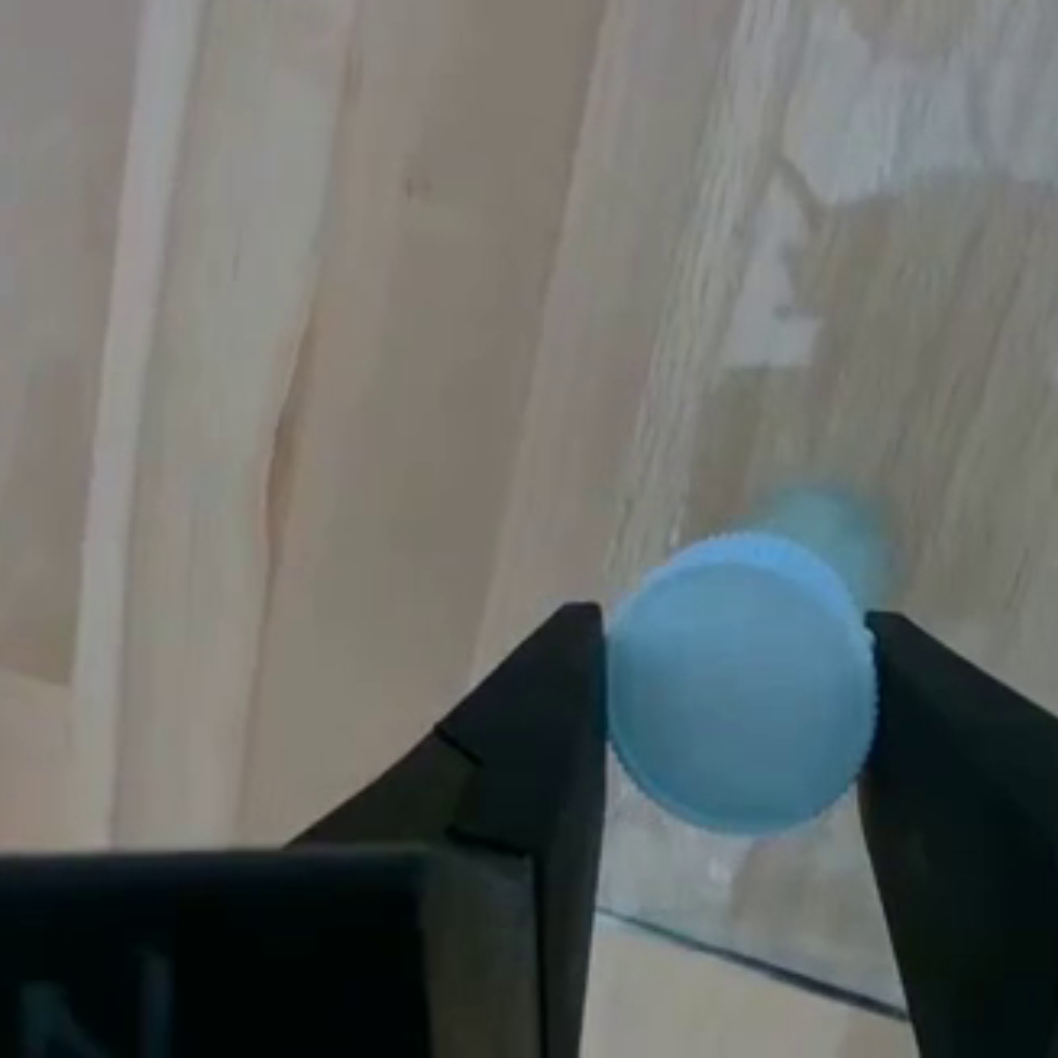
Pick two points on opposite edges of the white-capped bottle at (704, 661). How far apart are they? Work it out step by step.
Physical span ≈ 2.3 cm
Edge pixels: (606, 661), (875, 661)
Apparent span = 875 − 606 = 269 px
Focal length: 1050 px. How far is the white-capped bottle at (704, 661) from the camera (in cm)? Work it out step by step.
Depth = focal length × physical span ÷ apparent span = 1050 × 2.3 ÷ 269 = 9.0 cm
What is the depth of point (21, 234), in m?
0.217
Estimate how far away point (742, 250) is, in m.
0.145
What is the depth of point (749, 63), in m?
0.140
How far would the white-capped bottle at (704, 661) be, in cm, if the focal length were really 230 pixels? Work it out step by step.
Depth = focal length × physical span ÷ apparent span = 230 × 2.3 ÷ 269 = 2.0 cm
